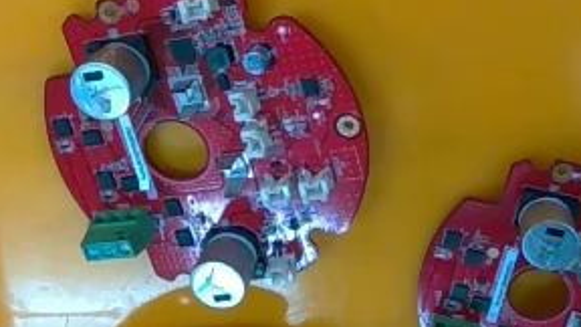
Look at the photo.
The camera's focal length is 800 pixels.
Checking: how far is the green terminal block at (107, 237) from my camera right now? Report lengths in inches.
8.8
wondering how long the green terminal block at (107, 237) is
Report lengths in inches.
0.8
How far off is the green terminal block at (107, 237) from the round red circuit board at (295, 146)? Report lengths in inches.
2.4
